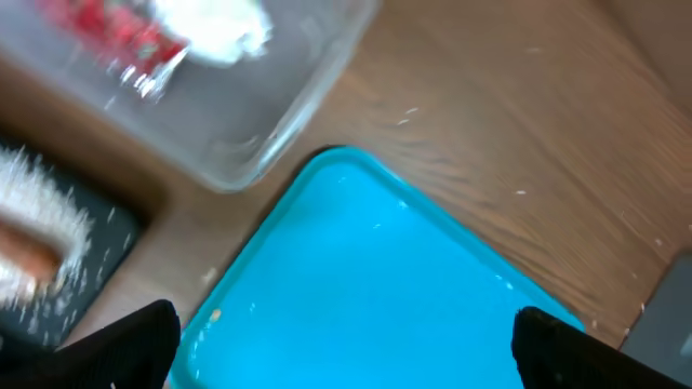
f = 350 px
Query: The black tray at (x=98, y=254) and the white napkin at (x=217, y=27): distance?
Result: Estimated: 22.3 cm.
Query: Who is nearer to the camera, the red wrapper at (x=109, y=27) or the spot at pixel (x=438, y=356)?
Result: The red wrapper at (x=109, y=27), I think.
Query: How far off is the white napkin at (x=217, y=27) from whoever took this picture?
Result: Roughly 27.7 cm.
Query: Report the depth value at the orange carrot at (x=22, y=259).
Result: The orange carrot at (x=22, y=259) sits about 29.0 cm away.
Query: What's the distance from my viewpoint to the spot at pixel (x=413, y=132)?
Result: It's about 37.0 cm away.
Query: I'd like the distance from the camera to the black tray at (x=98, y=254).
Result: Somewhere near 30.9 cm.
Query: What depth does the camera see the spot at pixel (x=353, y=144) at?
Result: I'd estimate 35.8 cm.
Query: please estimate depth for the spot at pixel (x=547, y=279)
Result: Its depth is about 42.4 cm.
